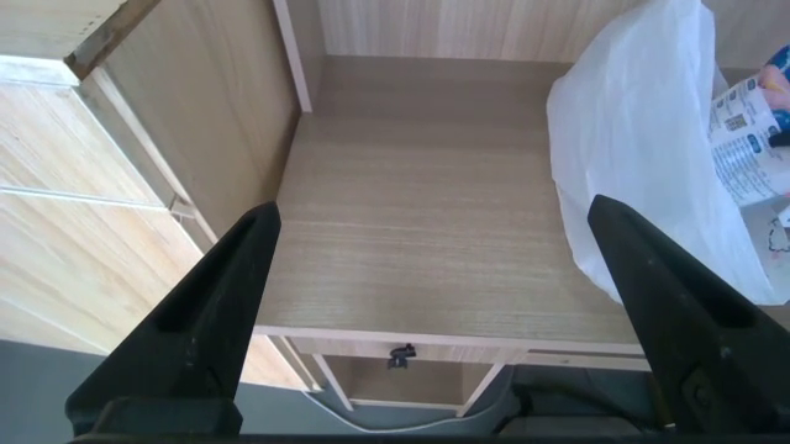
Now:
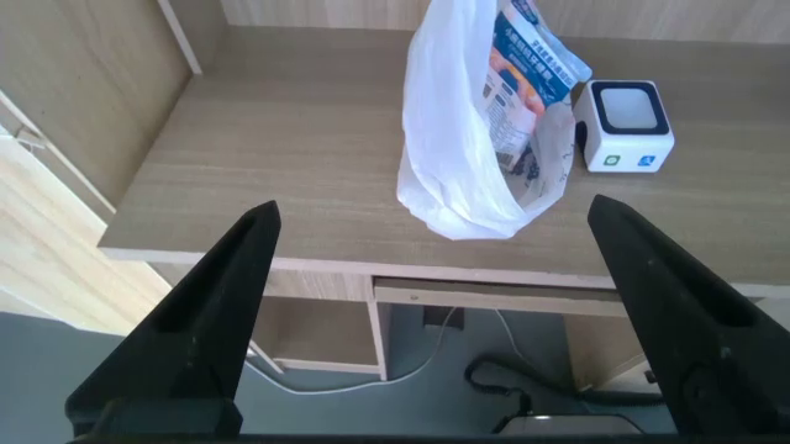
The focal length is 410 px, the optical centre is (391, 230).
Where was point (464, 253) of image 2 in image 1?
hidden
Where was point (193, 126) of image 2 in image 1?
[316, 174]
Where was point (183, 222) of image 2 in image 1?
[334, 294]
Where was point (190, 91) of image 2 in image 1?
[304, 133]
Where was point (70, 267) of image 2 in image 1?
hidden
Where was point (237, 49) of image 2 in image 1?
[342, 83]
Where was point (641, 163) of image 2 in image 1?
out of view
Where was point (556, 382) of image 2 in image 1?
[638, 417]
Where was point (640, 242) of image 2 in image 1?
on the gripper
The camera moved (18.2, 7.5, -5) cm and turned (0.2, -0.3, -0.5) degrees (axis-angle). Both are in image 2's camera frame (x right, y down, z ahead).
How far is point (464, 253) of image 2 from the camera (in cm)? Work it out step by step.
Match in image 1: hidden, so can't triangulate
Estimated depth ≈ 44.5 cm
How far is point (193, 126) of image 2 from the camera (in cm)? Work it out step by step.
Match in image 1: (316, 174)
Lens distortion: small
Without the rotation = (316, 174) rotated by (-0.2, 0.3, 0.5) degrees = (319, 175)
Parallax in x = 319 − 193 = 126 px
Pixels from centre = 319 − 391 = -72 px
Depth = (focal length × move right − pixels from centre × move ahead) ÷ parallax = (410 × 18.2 − (-72) × (-5)) ÷ 126 = (7462 − 360) ÷ 126 = 7102 ÷ 126 = 56.4 cm
